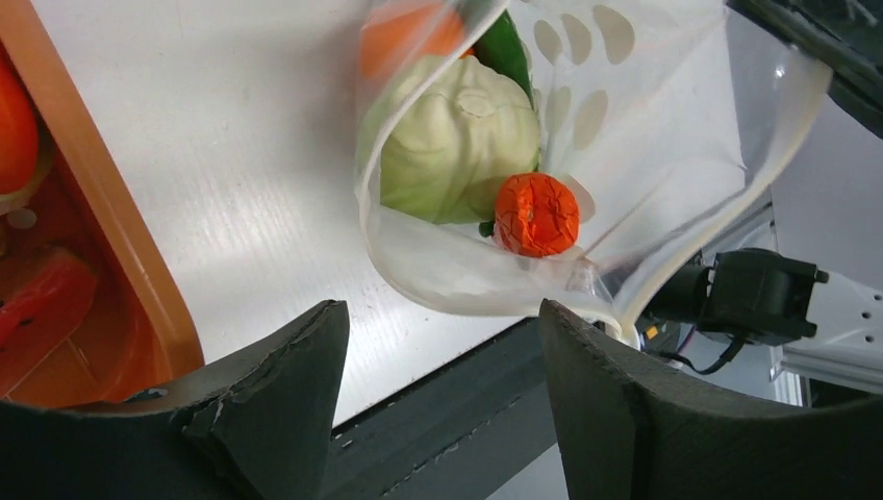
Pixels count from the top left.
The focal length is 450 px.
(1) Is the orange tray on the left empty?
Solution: No, there are red items in the orange tray.
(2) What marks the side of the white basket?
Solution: Rows of oval holes
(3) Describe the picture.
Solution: A dark two-fingered gripper is over a whitish basket holding a pale green cabbage, a crinkled orange-red ball and other items, with an orange tray of red items to the left.
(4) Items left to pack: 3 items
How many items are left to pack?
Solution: 3 items
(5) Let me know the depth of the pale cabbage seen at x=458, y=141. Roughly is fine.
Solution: Roughly 0.20 meters from the viewpoint.
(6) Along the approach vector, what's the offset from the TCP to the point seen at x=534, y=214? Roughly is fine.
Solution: Looks like 0.06 meters.
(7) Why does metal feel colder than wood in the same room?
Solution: Metal conducts heat away from your hand faster than wood does.
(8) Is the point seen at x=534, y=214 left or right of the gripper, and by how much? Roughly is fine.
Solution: Estimate: 0.04 meters to the right.
